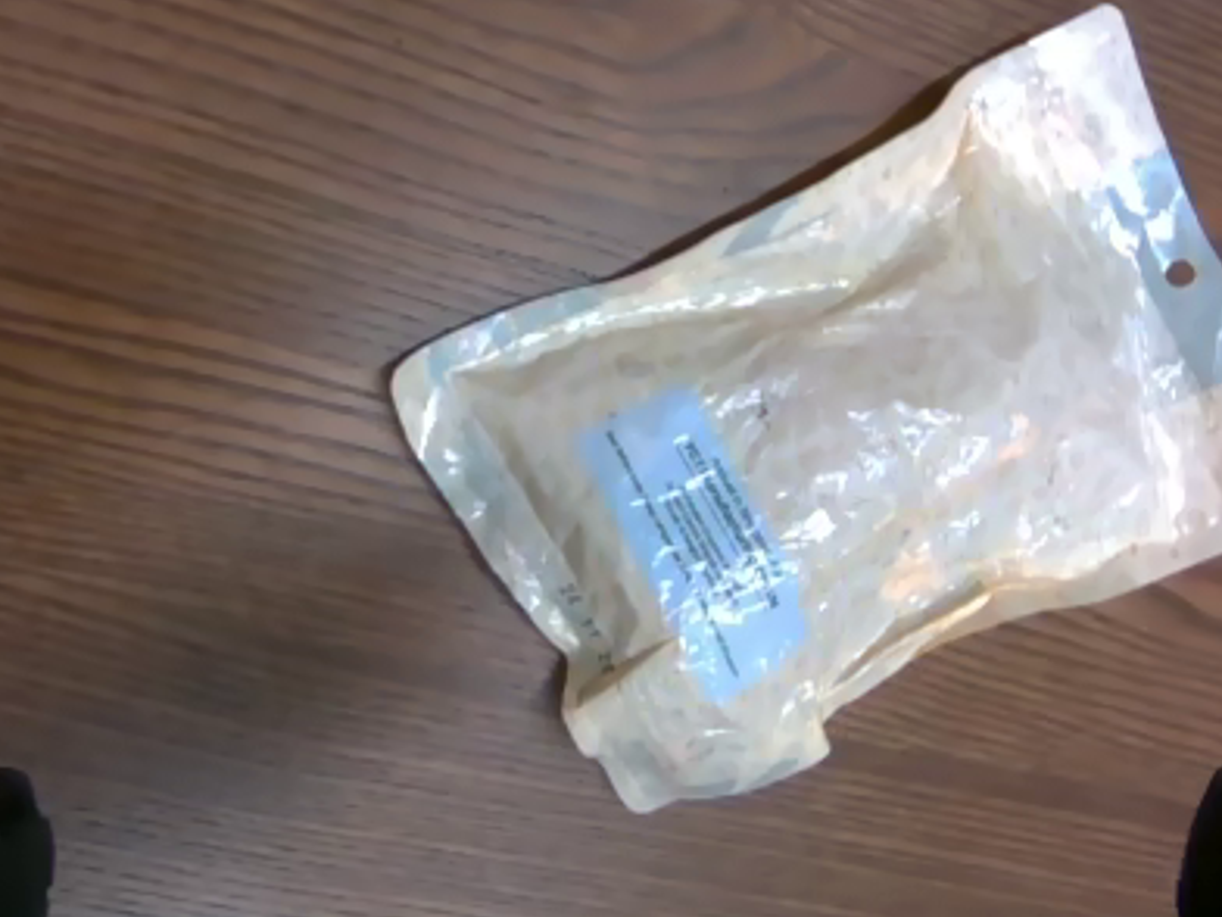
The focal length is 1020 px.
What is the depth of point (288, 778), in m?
0.266
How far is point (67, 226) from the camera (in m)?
0.246
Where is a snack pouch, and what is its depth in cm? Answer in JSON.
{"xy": [830, 444], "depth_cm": 26.0}
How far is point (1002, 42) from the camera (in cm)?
29.8
